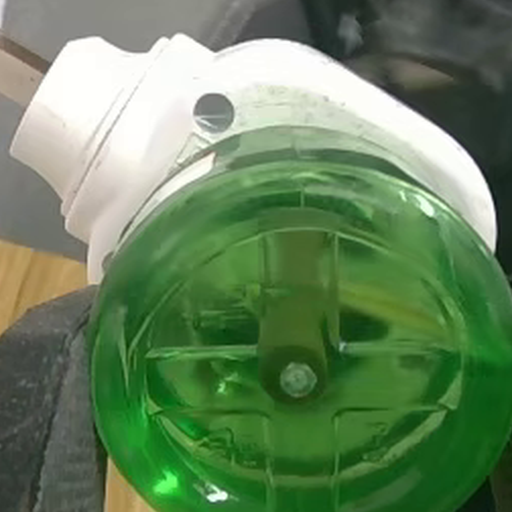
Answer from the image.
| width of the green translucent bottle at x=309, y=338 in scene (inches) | 1.7 |
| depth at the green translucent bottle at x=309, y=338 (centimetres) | 8.2 |
